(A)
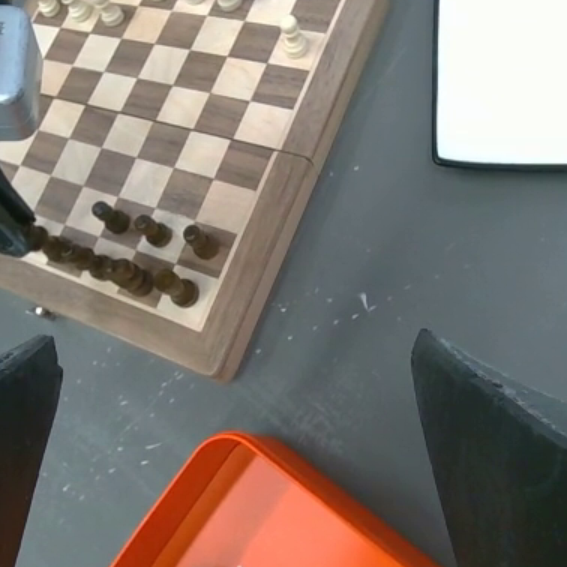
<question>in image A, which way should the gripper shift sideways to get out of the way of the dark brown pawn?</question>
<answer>Right.</answer>
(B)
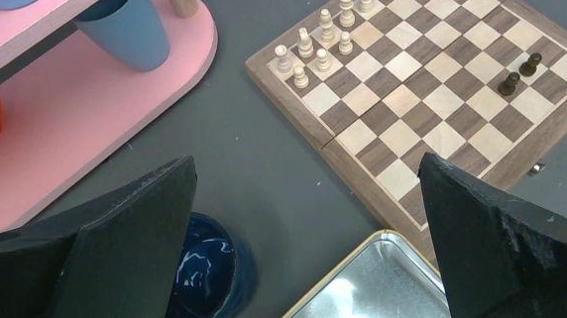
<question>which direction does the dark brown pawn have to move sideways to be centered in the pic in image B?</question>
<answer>Left.</answer>
